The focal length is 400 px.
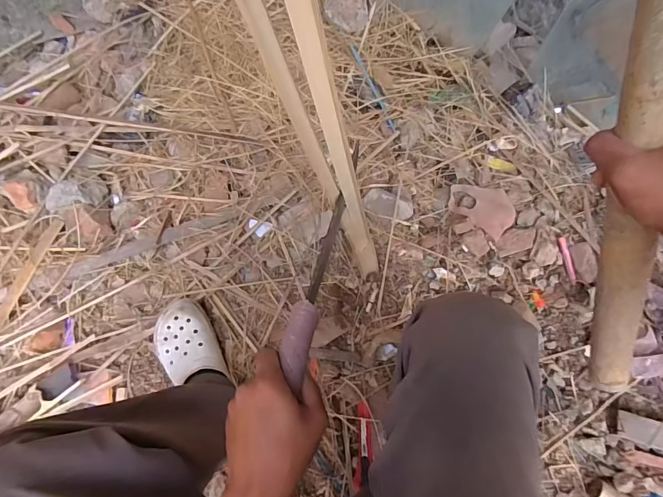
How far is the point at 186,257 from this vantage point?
2.609 ft

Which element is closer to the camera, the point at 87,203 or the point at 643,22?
the point at 643,22

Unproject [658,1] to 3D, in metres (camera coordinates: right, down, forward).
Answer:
(0.180, -0.136, 0.215)

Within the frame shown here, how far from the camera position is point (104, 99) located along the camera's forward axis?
2.917ft

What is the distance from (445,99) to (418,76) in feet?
0.28

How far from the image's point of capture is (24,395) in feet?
2.35

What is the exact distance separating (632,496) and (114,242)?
3.414ft

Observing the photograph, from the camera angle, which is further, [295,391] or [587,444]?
[587,444]

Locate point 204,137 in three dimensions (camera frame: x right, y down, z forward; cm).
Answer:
(-27.8, -24.3, 84.9)

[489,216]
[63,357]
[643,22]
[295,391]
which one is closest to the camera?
[643,22]

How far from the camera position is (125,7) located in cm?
92.4

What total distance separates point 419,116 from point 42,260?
833 millimetres

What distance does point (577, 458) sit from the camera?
0.74 metres

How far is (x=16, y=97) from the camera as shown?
85.2 cm

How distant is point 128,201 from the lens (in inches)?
31.92

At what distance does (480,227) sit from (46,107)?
98.9 centimetres

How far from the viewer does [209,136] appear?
851mm

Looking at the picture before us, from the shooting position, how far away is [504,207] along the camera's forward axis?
0.83m

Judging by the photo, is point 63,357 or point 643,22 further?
point 63,357

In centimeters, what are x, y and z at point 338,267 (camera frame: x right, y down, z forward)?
(1.5, 3.9, 84.4)

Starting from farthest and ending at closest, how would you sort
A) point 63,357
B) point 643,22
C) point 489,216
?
point 489,216 > point 63,357 > point 643,22

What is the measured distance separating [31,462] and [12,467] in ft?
0.04

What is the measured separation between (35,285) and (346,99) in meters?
0.74
